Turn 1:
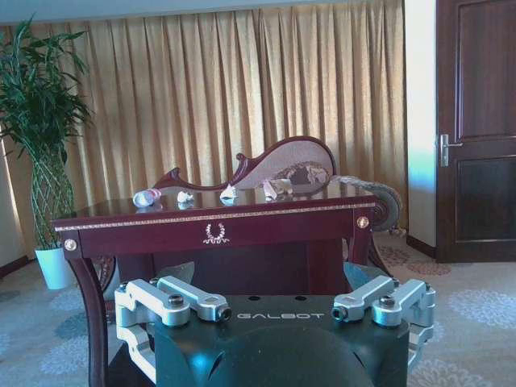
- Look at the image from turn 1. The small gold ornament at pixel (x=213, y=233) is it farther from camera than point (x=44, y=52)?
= No.
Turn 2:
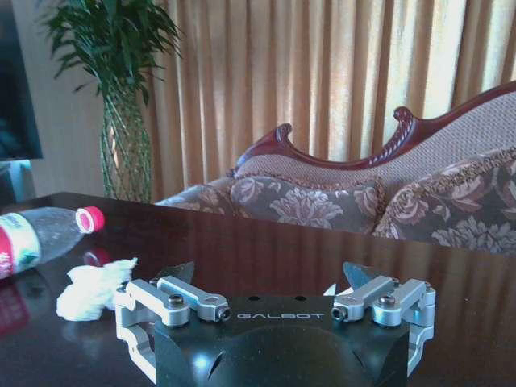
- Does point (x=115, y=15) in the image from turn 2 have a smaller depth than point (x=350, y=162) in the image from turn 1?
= Yes.
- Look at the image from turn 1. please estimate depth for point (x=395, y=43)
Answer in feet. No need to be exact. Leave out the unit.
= 10
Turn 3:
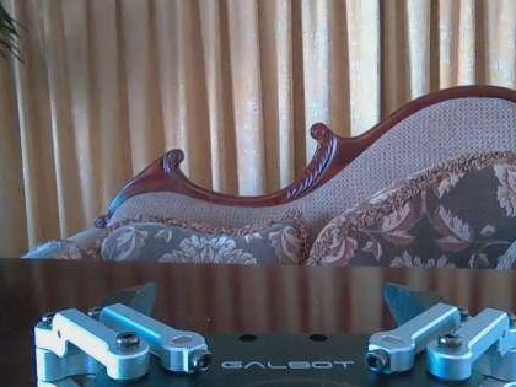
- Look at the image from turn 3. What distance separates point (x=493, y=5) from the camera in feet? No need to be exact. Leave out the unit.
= 7
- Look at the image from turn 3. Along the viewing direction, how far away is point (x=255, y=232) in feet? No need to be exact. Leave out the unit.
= 5
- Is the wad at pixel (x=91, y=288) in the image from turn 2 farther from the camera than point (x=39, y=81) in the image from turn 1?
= No.
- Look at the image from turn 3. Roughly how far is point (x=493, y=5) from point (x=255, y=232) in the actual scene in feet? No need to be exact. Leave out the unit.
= 5
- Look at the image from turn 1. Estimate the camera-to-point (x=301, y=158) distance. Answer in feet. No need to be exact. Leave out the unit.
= 9
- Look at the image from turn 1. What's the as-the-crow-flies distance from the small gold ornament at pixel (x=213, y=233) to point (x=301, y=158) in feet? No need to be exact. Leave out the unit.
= 5
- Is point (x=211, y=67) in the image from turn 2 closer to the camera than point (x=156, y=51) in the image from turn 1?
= Yes.
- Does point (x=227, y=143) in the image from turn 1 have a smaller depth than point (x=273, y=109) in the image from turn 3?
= No.
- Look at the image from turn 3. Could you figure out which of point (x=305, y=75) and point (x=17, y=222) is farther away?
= point (x=17, y=222)
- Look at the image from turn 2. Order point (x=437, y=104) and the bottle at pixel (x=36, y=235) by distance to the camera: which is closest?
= bottle at pixel (x=36, y=235)
